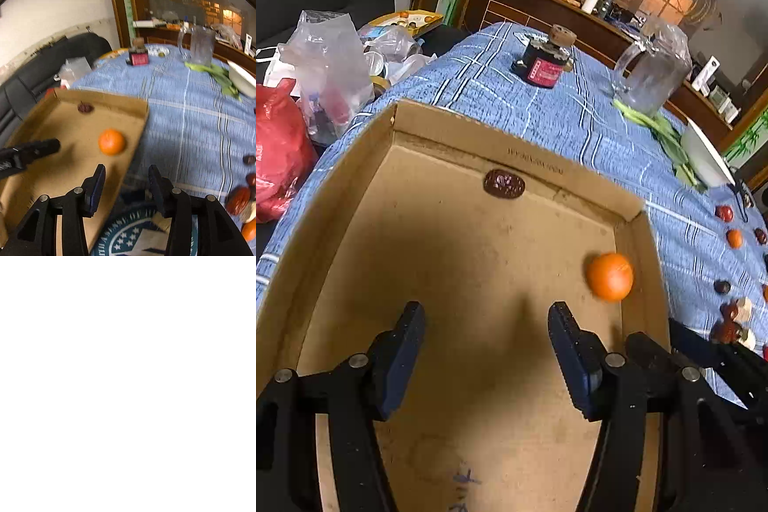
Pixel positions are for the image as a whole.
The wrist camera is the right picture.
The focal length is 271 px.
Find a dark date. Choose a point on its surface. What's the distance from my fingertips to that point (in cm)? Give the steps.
Where the fingertips would meet: at (486, 306), depth ≈ 13.1 cm
Dark date: at (504, 183), depth ≈ 17.9 cm
Ahead = object depth - fingertip depth = 17.9 - 13.1 = 4.8 cm
Right of the fingertips ≈ 1.2 cm
Down from the fingertips ≈ -7.0 cm
Straight-line distance = √(ahead² + right² + down²) = √(4.8² + 1.2² + (-7.0)²) = 8.6 cm
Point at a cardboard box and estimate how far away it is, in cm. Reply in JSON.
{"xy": [444, 125], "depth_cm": 16.2}
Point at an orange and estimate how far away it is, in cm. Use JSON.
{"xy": [610, 277], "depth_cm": 16.2}
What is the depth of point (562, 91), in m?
0.318
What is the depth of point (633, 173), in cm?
26.9
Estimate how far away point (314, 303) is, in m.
0.112
